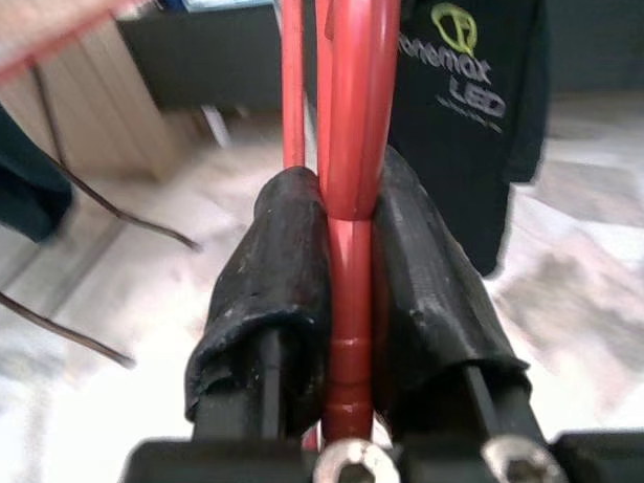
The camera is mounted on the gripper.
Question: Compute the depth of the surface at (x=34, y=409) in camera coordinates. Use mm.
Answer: roughly 1062 mm

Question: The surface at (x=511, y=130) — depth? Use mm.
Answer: roughly 565 mm

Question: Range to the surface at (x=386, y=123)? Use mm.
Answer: roughly 64 mm

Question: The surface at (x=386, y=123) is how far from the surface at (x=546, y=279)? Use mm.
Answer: roughly 1088 mm

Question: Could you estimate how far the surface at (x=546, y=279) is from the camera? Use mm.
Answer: roughly 1008 mm

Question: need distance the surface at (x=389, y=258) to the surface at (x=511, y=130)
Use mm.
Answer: roughly 580 mm

